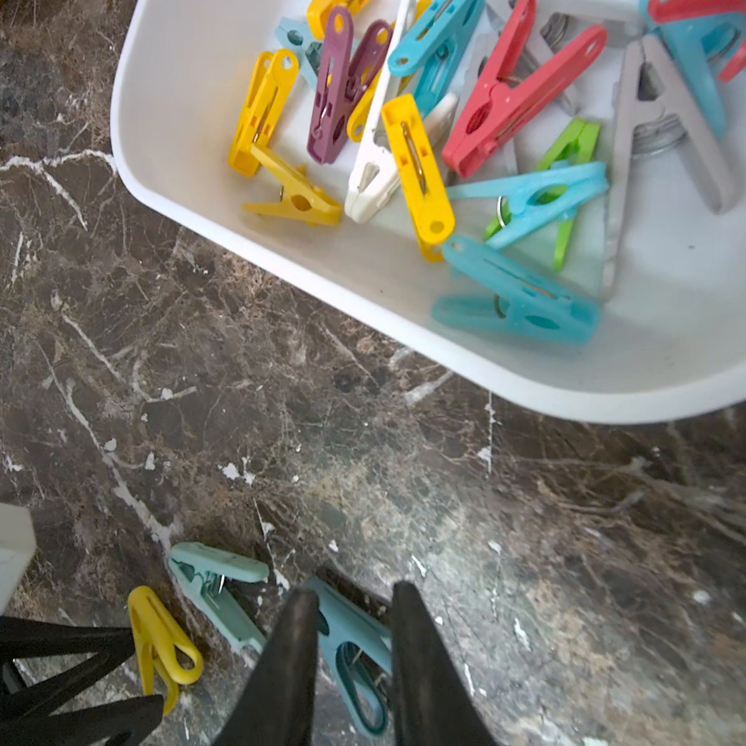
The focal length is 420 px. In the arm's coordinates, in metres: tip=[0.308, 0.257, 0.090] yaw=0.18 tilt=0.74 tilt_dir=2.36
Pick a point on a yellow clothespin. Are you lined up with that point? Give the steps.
Yellow clothespin: pixel (276, 71)
Going straight down, the gripper lands at: (447, 531)
Gap right in the picture ≈ -0.068 m
Gap up in the picture ≈ 0.191 m
Picture right, in the arm's axes = (cos(yaw), sin(yaw)) = (cos(0.18), sin(0.18)) = (0.984, 0.179)
Picture up, in the arm's axes = (-sin(yaw), cos(yaw)) = (-0.179, 0.984)
Move = gap right * picture right + gap up * picture up = -0.068 * (0.984, 0.179) + 0.191 * (-0.179, 0.984) = (-0.101, 0.176) m
Goal = tip + move = (0.308, 0.257) + (-0.101, 0.176) = (0.207, 0.433) m
Distance to move = sqrt((-0.101)^2 + 0.176^2) = 0.203 m
Lined up (within 0.02 m)? 0.203 >= 0.02, so no
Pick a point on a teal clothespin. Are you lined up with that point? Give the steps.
Teal clothespin: pixel (202, 566)
Going straight down, the gripper lands at: (447, 531)
Gap right in the picture ≈ -0.117 m
Gap up in the picture ≈ -0.024 m
Picture right, in the arm's axes = (cos(yaw), sin(yaw)) = (cos(0.18), sin(0.18)) = (0.984, 0.179)
Picture up, in the arm's axes = (-sin(yaw), cos(yaw)) = (-0.179, 0.984)
Move = gap right * picture right + gap up * picture up = -0.117 * (0.984, 0.179) + (-0.024) * (-0.179, 0.984) = (-0.111, -0.045) m
Goal = tip + move = (0.308, 0.257) + (-0.111, -0.045) = (0.197, 0.212) m
Distance to move = sqrt((-0.111)^2 + (-0.045)^2) = 0.120 m
Lined up (within 0.02 m)? 0.120 >= 0.02, so no
